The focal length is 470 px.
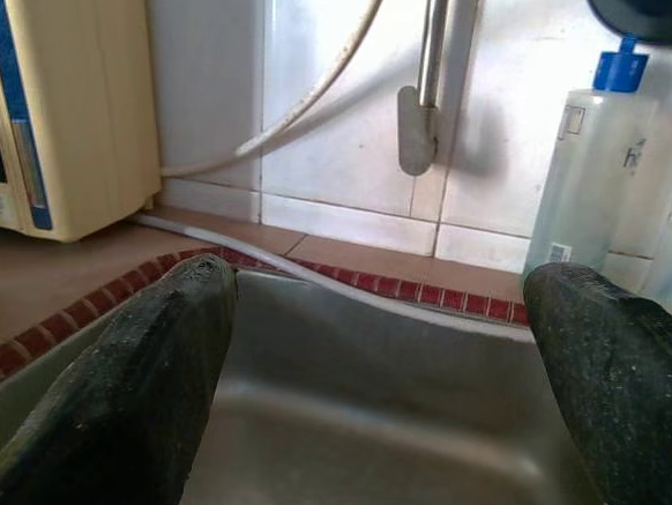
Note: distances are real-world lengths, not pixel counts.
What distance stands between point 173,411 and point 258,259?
365 millimetres

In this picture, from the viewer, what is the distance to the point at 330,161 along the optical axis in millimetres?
459

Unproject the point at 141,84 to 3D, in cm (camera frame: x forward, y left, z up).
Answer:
(44.3, 18.9, 16.2)

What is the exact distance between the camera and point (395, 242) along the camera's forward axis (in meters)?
0.470

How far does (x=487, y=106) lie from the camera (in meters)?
0.400

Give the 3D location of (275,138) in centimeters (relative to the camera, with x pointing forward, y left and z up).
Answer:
(46.7, 6.2, 11.7)

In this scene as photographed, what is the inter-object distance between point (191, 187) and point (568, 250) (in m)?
0.385

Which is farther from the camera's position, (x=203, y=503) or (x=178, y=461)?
(x=203, y=503)

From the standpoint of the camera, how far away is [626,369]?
0.224 ft

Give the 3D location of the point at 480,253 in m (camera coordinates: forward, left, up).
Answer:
(0.449, -0.141, -0.001)

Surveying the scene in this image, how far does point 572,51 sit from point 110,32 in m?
0.382

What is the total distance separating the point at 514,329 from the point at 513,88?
203 mm

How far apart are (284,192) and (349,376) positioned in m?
0.198

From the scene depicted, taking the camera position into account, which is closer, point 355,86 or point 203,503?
point 203,503

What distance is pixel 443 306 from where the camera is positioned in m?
0.386

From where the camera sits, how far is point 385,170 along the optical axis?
448mm

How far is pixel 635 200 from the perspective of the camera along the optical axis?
0.389 meters

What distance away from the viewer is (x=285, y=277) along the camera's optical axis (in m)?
0.414

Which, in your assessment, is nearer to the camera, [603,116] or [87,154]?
[603,116]

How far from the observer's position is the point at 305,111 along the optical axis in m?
0.422

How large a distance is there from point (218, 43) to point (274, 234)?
0.196 metres

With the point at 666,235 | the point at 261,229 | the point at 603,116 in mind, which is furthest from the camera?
the point at 261,229

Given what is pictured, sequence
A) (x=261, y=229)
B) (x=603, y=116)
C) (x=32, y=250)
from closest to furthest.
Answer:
(x=603, y=116), (x=32, y=250), (x=261, y=229)
